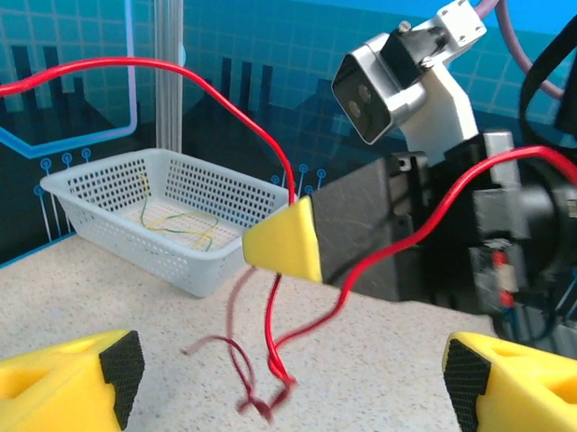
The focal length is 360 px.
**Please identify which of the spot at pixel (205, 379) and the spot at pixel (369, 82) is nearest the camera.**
the spot at pixel (369, 82)

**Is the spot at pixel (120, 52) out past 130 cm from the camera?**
nope

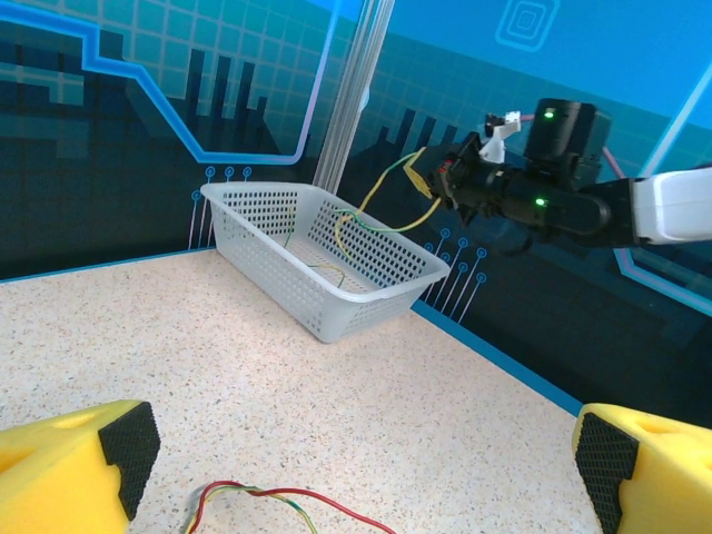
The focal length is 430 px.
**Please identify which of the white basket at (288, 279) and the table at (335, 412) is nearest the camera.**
the table

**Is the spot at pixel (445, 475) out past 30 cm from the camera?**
yep

